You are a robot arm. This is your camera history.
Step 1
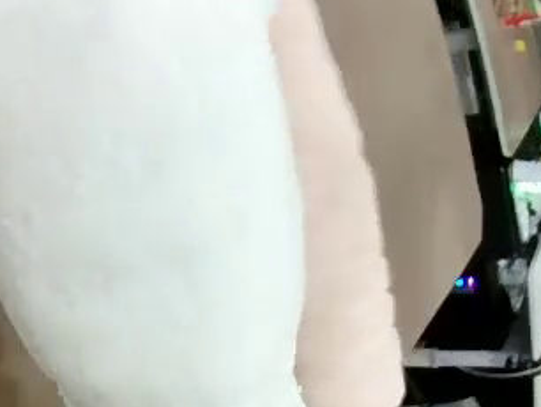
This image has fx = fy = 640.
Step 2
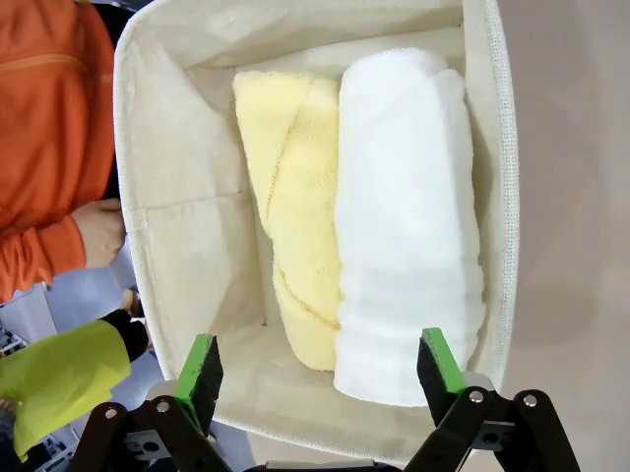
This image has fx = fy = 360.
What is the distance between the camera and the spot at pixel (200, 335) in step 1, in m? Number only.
0.120
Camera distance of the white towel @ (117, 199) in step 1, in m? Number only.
0.108
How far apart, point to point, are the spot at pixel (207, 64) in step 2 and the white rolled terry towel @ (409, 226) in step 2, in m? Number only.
0.205
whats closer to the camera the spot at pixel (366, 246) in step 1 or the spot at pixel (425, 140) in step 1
spot at pixel (366, 246) in step 1
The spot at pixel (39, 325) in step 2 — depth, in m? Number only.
2.246
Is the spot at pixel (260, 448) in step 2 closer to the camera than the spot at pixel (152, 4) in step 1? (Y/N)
N
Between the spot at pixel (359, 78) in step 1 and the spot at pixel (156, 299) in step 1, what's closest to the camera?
spot at pixel (156, 299) in step 1
